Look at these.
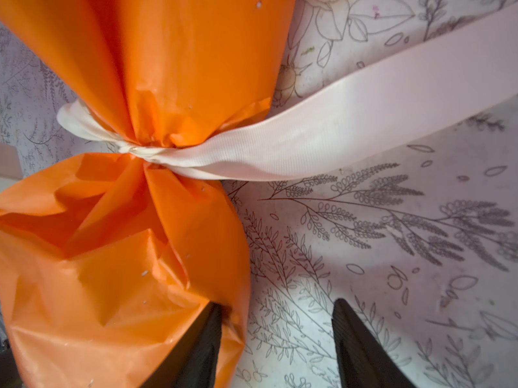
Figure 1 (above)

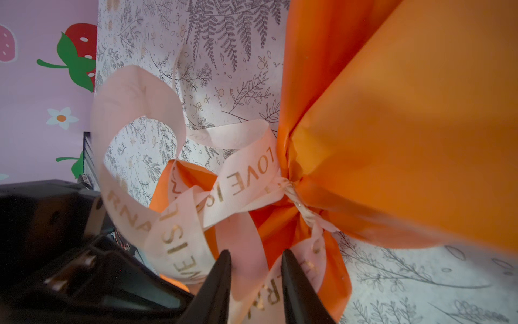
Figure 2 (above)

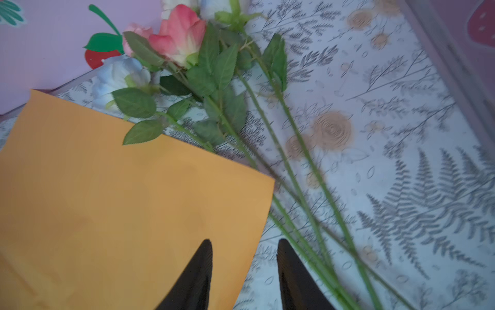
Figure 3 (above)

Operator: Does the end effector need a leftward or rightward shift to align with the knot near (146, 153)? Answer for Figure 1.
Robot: Left
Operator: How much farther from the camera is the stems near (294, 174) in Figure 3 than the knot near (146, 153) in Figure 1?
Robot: 10.2 cm
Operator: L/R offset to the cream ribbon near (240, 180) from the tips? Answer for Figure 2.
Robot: 0.6 cm to the left
